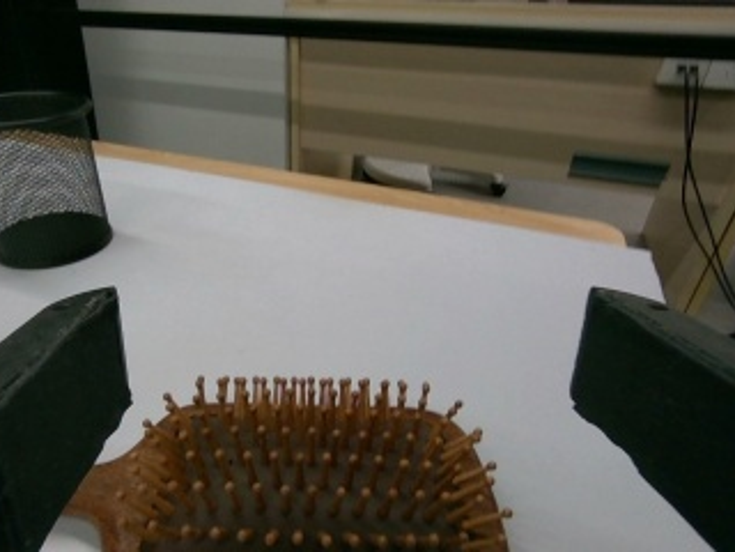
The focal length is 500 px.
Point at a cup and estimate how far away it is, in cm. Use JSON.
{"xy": [17, 132], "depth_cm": 28.8}
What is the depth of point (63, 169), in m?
0.32
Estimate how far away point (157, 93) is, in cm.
165.2
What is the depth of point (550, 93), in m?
1.21
